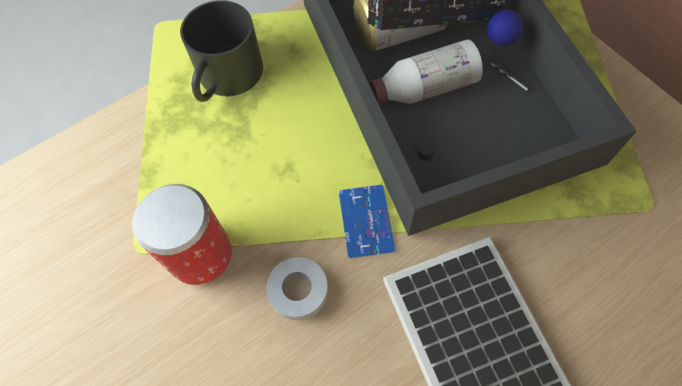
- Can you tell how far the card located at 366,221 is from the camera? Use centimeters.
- 61.6 centimeters
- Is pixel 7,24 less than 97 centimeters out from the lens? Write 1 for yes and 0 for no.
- 0
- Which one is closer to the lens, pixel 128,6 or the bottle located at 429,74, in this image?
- The bottle located at 429,74
